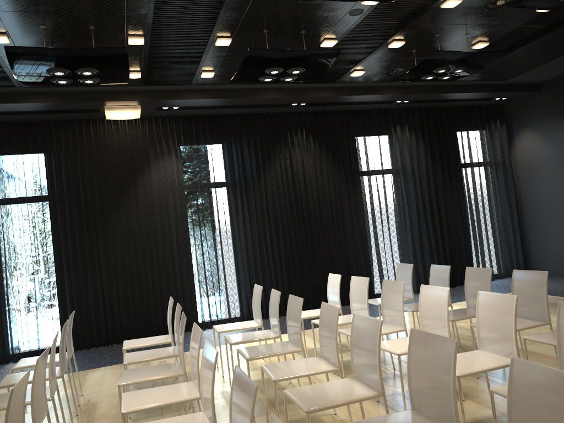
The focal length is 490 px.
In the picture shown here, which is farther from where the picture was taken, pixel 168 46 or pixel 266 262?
pixel 266 262

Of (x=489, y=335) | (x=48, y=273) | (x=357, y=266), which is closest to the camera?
(x=489, y=335)

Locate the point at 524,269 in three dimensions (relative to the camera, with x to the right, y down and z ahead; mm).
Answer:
(4785, 1138, 9655)

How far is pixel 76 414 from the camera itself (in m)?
4.40

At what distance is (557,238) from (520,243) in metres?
0.68

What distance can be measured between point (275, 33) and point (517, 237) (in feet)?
22.5

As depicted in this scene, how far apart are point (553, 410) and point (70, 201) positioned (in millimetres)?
7059

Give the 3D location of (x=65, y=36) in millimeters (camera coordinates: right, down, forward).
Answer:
(-2218, -1790, 4999)

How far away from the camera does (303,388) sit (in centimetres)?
303

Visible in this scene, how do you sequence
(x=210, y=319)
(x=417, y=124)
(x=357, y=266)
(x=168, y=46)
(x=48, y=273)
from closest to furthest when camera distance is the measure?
1. (x=168, y=46)
2. (x=48, y=273)
3. (x=210, y=319)
4. (x=357, y=266)
5. (x=417, y=124)

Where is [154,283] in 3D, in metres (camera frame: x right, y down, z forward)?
(-1.99, 1.13, 7.63)

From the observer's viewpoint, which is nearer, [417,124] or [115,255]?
[115,255]

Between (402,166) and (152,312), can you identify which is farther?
(402,166)

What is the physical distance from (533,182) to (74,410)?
349 inches

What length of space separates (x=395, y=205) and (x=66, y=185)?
552cm

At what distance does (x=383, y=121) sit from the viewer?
354 inches

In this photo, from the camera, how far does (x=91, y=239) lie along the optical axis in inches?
292

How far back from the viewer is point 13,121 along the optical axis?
280 inches

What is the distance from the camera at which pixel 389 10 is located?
530 centimetres

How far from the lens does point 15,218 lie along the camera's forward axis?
23.0 feet

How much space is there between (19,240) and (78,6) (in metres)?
4.07

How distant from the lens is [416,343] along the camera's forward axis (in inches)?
98.7

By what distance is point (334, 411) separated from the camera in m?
3.75
